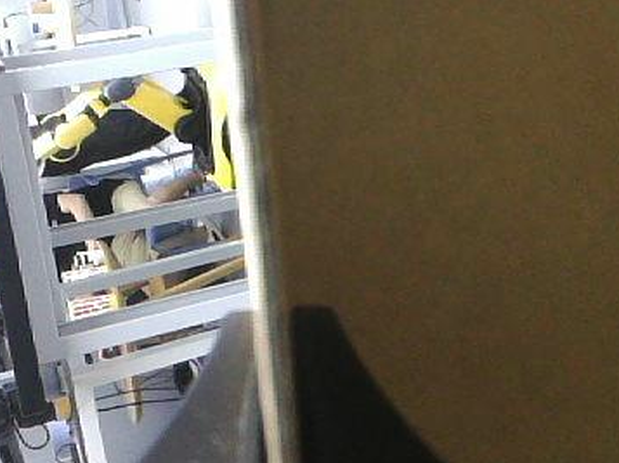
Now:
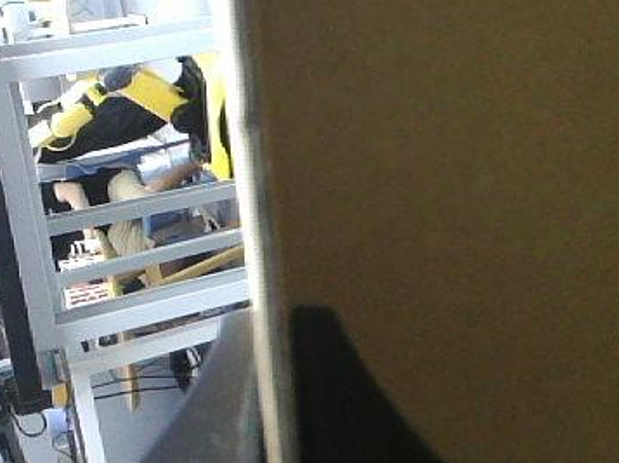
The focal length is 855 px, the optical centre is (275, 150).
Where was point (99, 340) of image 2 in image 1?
[102, 352]
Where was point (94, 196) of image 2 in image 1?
[98, 207]
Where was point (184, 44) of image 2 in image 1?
[187, 55]
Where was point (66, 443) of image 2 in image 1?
[69, 455]
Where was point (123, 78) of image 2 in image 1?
[127, 89]
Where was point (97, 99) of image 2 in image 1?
[101, 110]
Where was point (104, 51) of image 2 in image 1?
[108, 62]
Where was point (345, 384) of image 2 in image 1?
on the gripper
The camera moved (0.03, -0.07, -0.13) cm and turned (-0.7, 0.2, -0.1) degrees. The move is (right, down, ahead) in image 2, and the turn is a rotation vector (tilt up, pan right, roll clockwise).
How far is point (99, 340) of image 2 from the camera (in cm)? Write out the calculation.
In image 1: (102, 352)
Lens distortion: small
With the camera's turn undone = (102, 352) rotated by (0.7, -0.2, 0.1) degrees = (99, 341)
Disparity in y = 341 - 340 = 1 px, too small to triangulate
Depth ≈ 200.5 cm
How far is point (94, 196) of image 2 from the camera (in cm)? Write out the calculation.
In image 1: (98, 207)
Lens distortion: small
With the camera's turn undone = (98, 207) rotated by (0.7, -0.2, 0.1) degrees = (95, 196)
Disparity in x = 95 - 94 = 1 px, too small to triangulate
Depth ≈ 378.2 cm
